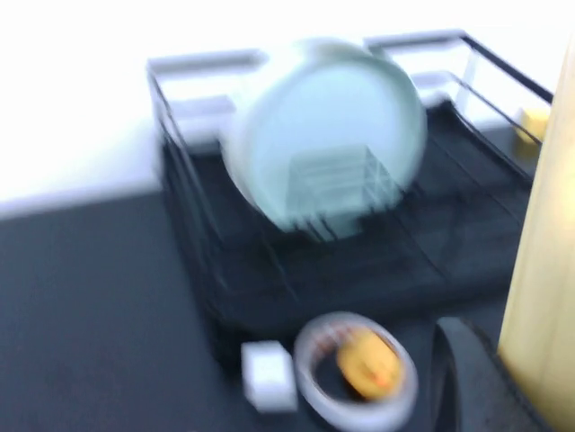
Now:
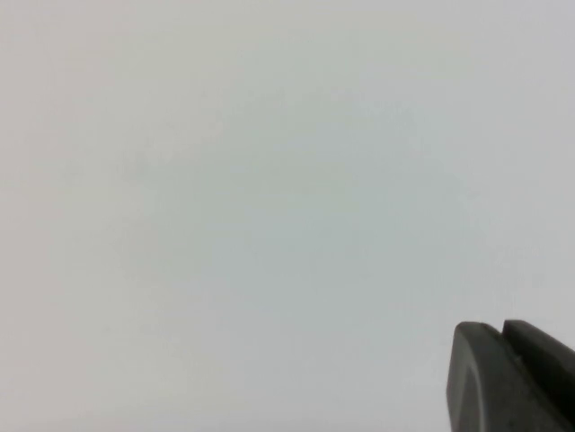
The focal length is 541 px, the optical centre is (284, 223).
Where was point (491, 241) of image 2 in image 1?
out of view
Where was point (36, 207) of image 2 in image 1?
out of view
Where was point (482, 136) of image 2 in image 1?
out of view
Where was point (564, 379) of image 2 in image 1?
on the gripper
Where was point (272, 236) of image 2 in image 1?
out of view
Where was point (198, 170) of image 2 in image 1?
out of view
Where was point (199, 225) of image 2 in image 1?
out of view
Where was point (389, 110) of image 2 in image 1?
out of view
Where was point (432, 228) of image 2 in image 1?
out of view
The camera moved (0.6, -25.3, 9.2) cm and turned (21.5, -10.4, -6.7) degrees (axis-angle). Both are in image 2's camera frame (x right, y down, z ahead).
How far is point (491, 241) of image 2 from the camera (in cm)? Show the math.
Same point in image 1: out of view, so can't triangulate
Depth ≈ 35.7 cm
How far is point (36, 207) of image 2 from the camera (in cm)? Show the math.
Same point in image 1: out of view, so can't triangulate
Depth ≈ 37.5 cm
